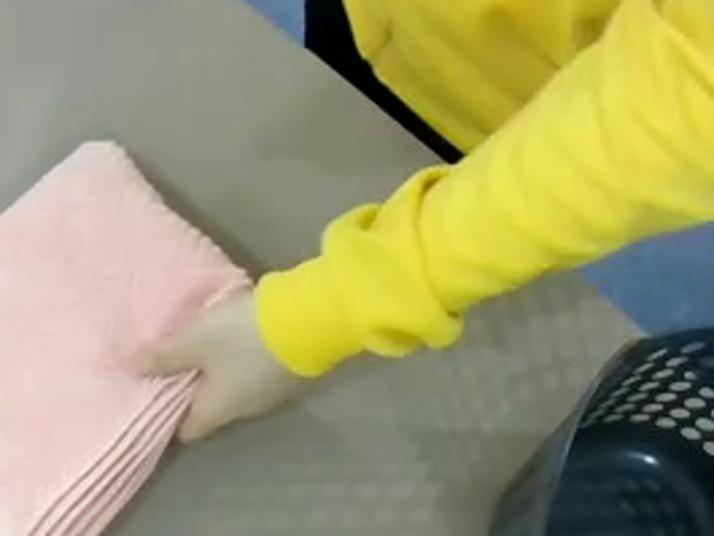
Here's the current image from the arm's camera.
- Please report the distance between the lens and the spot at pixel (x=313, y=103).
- Looks like 741 millimetres.
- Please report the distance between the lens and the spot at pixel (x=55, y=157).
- Looks like 700 millimetres.
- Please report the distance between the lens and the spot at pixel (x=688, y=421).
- Looks like 625 millimetres.
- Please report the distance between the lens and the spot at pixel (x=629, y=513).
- Looks like 666 millimetres.
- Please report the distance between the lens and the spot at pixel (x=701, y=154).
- Looks like 447 millimetres.
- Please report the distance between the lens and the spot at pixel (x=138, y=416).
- Looks like 591 millimetres.
